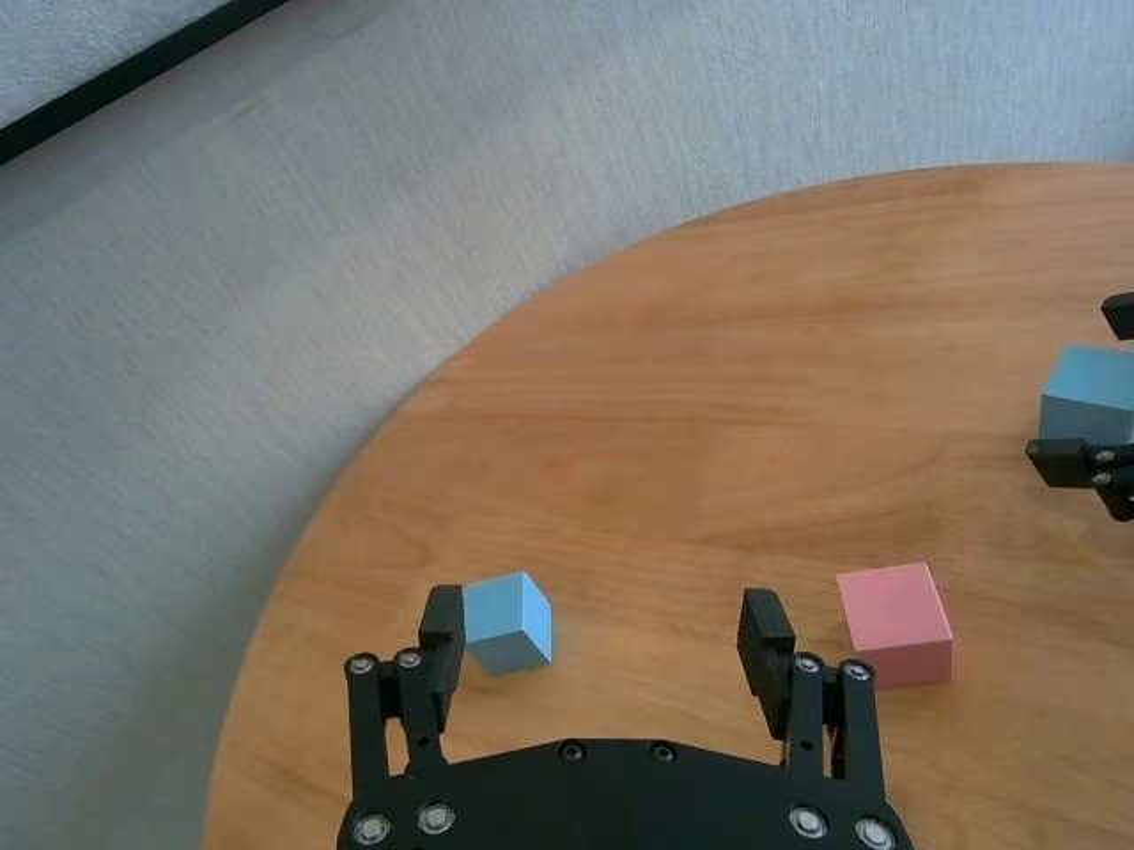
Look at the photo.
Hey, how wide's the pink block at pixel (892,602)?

The pink block at pixel (892,602): about 0.030 metres.

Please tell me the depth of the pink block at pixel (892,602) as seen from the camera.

It's 0.234 metres away.

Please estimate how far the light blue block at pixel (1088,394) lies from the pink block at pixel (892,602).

Around 0.116 metres.

